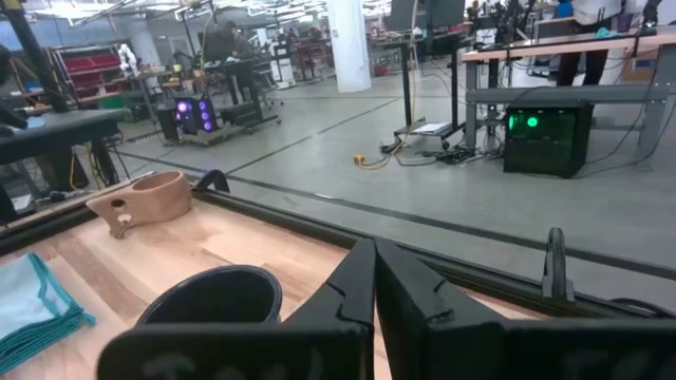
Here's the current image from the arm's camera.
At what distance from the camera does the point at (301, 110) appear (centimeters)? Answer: Around 544cm.
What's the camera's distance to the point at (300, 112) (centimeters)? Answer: The point at (300, 112) sits about 539cm away.
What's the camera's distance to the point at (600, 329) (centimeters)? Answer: Approximately 3cm.
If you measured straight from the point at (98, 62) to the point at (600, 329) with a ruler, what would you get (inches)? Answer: 227in or so.
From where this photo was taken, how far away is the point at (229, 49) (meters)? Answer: Estimated at 4.82m.
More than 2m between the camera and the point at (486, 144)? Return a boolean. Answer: true
